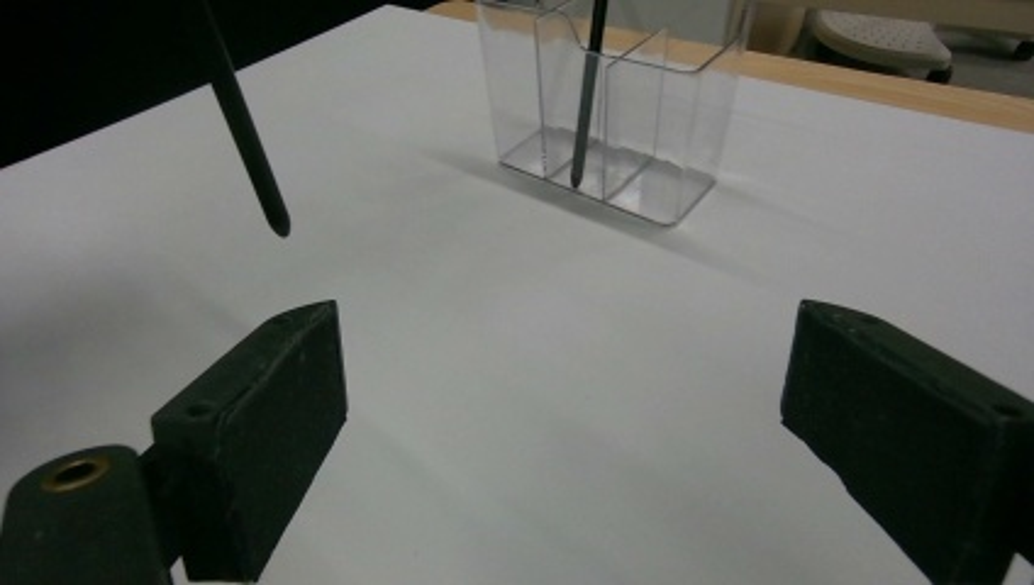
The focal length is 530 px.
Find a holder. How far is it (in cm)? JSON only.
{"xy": [666, 79], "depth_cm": 23.1}
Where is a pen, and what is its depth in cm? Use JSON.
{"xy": [598, 25], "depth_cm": 28.3}
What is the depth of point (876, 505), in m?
0.08
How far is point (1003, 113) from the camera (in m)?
0.37
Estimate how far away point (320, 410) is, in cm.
8.3
